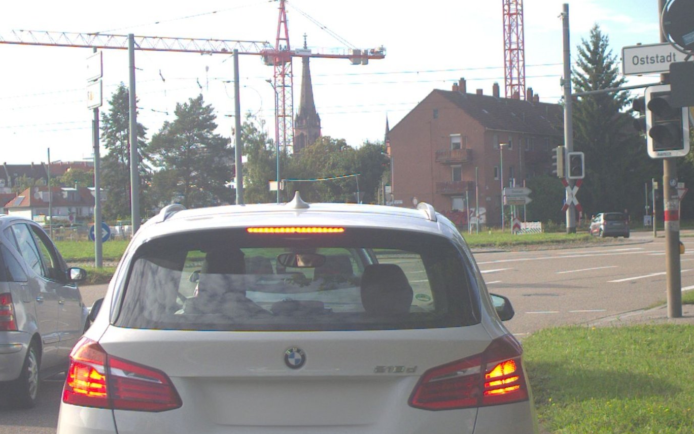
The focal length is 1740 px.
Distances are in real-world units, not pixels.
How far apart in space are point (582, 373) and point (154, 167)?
57.4m

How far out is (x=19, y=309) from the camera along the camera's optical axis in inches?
526

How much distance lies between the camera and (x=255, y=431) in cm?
586

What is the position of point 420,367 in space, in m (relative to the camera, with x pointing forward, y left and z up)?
(5.84, -0.25, -0.50)

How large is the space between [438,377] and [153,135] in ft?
215

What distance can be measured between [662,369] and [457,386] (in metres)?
8.80

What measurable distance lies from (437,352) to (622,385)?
7.49m

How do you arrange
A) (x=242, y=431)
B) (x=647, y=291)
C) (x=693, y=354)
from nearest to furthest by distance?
(x=242, y=431) → (x=693, y=354) → (x=647, y=291)

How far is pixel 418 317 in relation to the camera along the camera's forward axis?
234 inches

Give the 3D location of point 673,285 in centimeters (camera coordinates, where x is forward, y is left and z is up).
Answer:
(3284, -616, -128)

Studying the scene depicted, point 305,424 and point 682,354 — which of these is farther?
point 682,354

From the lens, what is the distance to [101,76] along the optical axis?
38920 mm

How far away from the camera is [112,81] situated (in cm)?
3780

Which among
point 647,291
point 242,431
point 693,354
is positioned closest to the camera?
point 242,431

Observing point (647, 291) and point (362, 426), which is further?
point (647, 291)

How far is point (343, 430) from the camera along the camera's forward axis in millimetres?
5851

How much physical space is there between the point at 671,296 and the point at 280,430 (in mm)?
24649

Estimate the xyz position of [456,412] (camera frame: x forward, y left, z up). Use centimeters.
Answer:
(592, -37, -66)

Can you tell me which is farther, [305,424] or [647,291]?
[647,291]

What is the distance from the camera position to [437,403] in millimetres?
5878

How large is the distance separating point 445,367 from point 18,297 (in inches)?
318

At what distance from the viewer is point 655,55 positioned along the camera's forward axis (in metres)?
23.9

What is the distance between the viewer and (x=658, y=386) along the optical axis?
1316 cm
